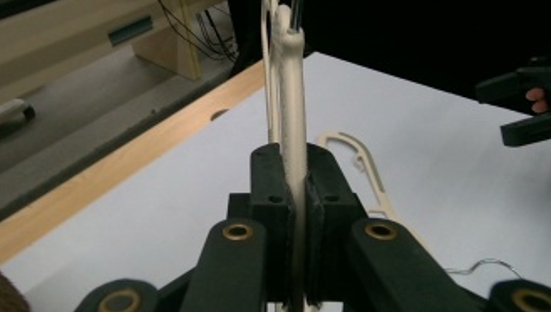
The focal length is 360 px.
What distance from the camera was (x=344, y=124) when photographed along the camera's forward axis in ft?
1.850

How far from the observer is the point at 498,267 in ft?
1.252

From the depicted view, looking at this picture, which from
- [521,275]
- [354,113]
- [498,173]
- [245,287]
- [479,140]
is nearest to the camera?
[245,287]

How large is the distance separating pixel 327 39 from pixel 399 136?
94.9cm

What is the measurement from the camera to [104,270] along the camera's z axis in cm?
39.9

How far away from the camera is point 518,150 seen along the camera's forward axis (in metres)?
0.503

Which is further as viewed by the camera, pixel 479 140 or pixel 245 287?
pixel 479 140

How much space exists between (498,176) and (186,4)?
1.528 m

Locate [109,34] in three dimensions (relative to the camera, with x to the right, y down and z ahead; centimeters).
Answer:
(-67.9, -49.7, 143.6)

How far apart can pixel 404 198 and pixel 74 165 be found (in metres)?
1.393

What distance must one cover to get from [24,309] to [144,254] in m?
0.125

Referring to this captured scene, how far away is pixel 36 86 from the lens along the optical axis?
1307 millimetres

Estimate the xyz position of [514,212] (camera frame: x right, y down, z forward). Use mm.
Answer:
(272, 64, 430)

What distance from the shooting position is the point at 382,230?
0.239ft

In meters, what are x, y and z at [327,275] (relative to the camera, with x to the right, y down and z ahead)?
(0.011, 0.026, 0.079)

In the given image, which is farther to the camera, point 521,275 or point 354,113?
point 354,113

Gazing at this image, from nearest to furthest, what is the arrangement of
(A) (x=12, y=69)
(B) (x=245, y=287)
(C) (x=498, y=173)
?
1. (B) (x=245, y=287)
2. (C) (x=498, y=173)
3. (A) (x=12, y=69)

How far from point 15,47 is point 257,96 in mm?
1073

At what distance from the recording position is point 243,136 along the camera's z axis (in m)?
0.558

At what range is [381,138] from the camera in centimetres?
53.7

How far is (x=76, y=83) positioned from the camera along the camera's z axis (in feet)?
6.293

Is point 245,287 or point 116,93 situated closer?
point 245,287

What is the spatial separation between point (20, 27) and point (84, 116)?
561mm
